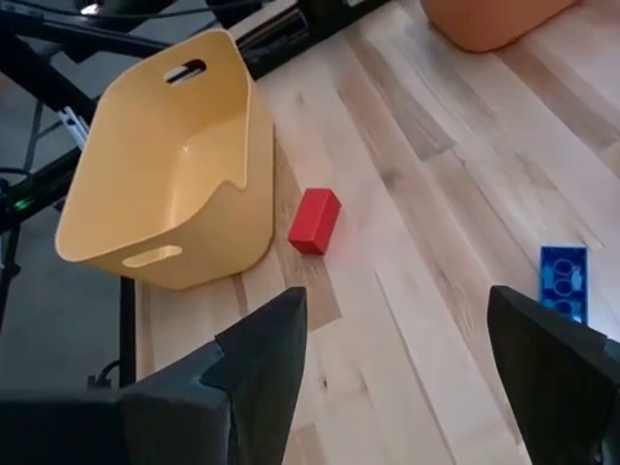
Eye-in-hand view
the blue block at <563, 260> left/right from fingers:
14.4 cm right
TCP to the blue block at <563, 260> along tool axis:
18.8 cm
